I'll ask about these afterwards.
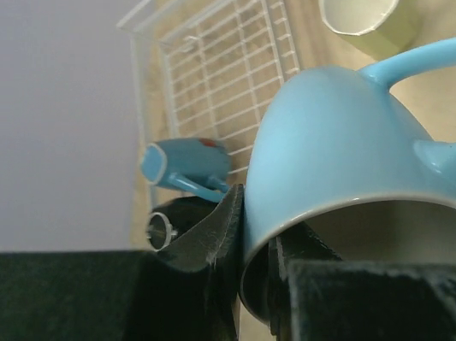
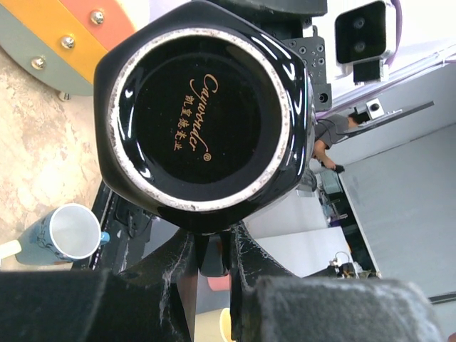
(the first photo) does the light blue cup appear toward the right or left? right
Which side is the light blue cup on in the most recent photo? left
